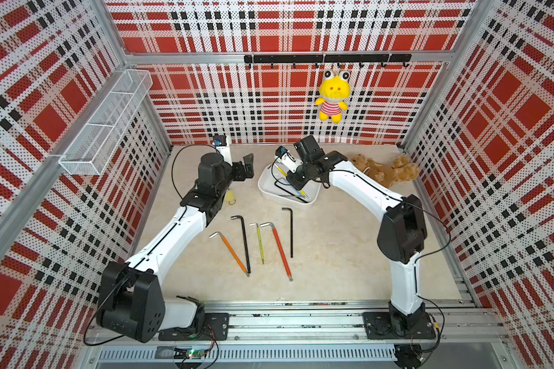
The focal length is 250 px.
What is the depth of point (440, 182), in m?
1.033
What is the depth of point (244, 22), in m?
0.838
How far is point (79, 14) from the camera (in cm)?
73.1
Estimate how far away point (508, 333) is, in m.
0.737
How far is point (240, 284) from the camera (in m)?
0.837
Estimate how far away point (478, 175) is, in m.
0.833
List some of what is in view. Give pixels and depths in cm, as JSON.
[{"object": "red handled hex key", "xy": [280, 246], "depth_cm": 91.0}, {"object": "thin black hex key", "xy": [291, 250], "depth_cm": 90.4}, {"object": "green circuit board", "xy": [194, 353], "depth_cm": 70.3}, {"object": "orange handled hex key", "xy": [228, 246], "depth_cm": 91.7}, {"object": "green handled hex key", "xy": [251, 224], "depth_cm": 97.0}, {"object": "yellow frog plush toy", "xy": [335, 88], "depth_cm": 93.1}]
